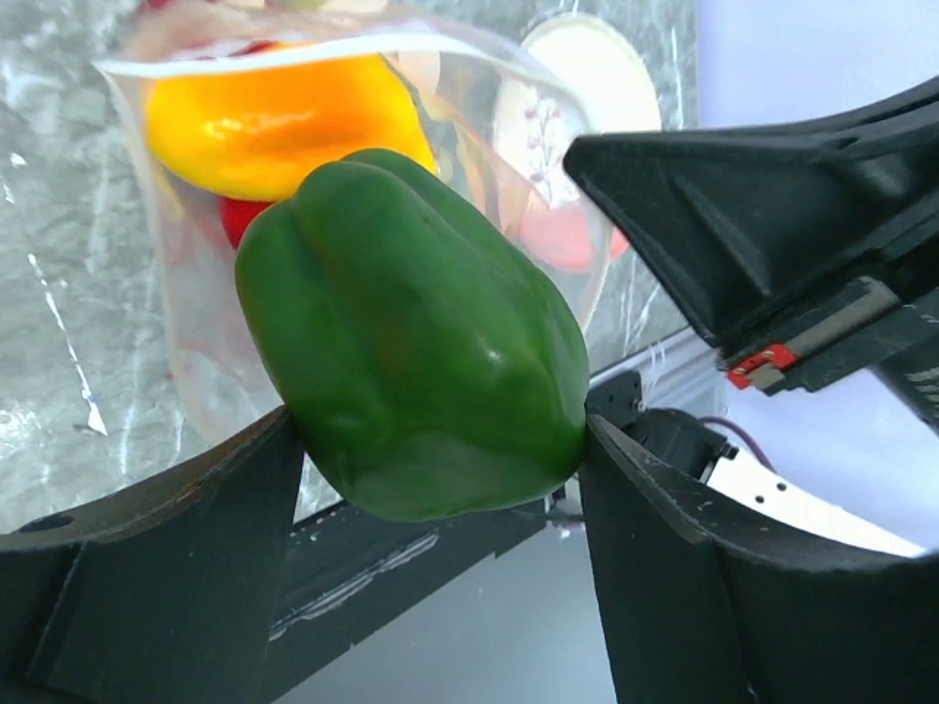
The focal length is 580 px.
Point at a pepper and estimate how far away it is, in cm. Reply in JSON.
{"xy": [421, 351], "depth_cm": 11.8}
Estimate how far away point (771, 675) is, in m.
0.06
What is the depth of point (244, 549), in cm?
10.6
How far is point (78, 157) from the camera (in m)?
0.29
